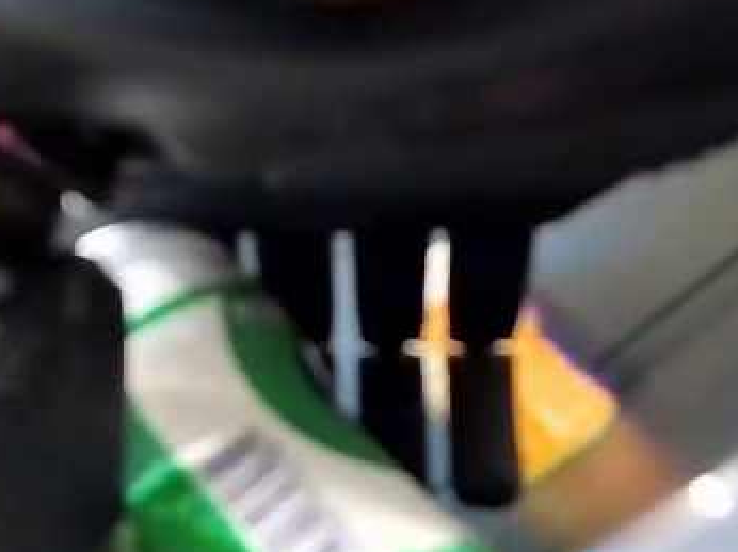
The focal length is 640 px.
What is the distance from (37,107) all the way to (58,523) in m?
0.039

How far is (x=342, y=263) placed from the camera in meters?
0.118

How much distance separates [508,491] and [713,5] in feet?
0.306

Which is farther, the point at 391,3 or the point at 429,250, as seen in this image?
the point at 429,250

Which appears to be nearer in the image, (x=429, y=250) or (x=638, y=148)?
(x=638, y=148)

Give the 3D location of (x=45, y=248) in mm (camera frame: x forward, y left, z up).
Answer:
(62, 30, 2)

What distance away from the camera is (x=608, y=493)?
0.412 ft

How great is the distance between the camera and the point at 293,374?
0.287 feet

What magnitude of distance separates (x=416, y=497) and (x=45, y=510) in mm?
42

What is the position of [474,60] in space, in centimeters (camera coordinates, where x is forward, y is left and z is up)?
(5.1, -0.8, 1.6)

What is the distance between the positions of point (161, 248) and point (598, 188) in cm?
5.6

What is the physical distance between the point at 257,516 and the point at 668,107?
59 mm

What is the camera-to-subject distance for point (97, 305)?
0.062 meters

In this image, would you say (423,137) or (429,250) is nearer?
(423,137)

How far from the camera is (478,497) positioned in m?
0.118

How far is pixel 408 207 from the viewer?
7.1cm

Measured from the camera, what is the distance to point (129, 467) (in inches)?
2.92

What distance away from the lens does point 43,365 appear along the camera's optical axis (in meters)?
0.056

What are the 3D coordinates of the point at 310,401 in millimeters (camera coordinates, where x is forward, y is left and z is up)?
(85, 8, -17)

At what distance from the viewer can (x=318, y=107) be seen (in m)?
0.055

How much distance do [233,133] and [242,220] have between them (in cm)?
2.3
